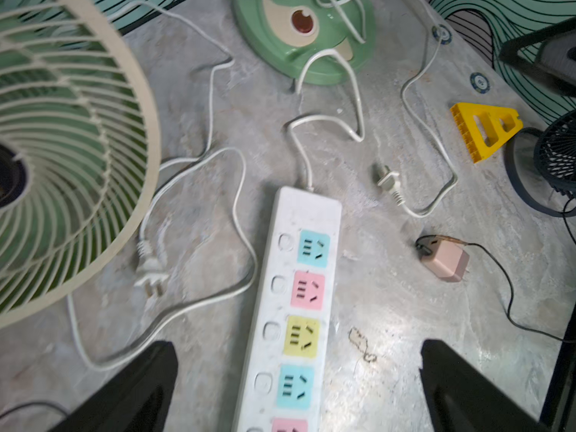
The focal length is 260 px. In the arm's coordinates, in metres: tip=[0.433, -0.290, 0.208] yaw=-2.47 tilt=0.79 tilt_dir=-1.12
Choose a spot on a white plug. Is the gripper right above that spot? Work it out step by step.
White plug: pixel (151, 272)
Where the gripper would land: (261, 313)
Gap right in the image ≈ -0.110 m
Gap up in the image ≈ 0.037 m
Image right, in the arm's axes = (cos(yaw), sin(yaw)) = (cos(-2.47), sin(-2.47)) = (-0.783, -0.622)
Image up, in the arm's axes = (-sin(yaw), cos(yaw)) = (0.622, -0.783)
Move = gap right × image right + gap up × image up = -0.110 × (-0.783, -0.622) + 0.037 × (0.622, -0.783) = (0.109, 0.039) m
Goal = tip + move = (0.433, -0.290) + (0.109, 0.039) = (0.542, -0.251) m
Distance to move = √(0.109² + 0.039²) = 0.116 m
Lined up (within 0.02 m)? 0.116 ≥ 0.02, so no
